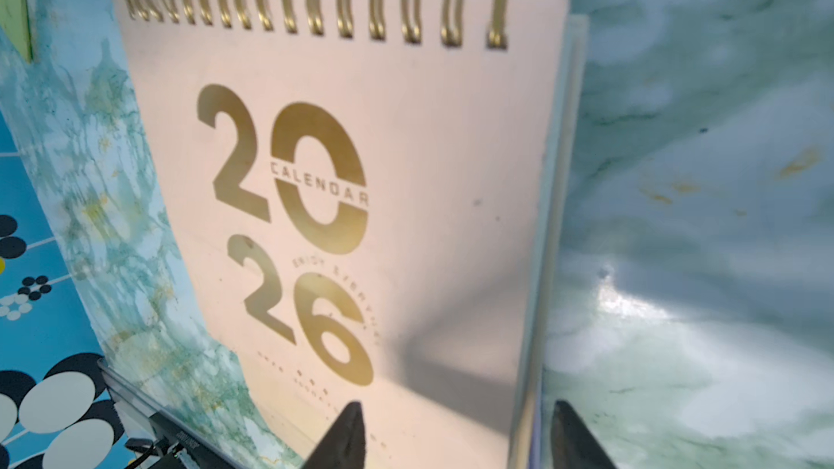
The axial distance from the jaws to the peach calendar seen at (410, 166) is 0.009 m.
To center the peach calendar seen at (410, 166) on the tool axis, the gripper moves 0.008 m left and 0.060 m up.
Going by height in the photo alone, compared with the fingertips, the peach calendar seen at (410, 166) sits higher.
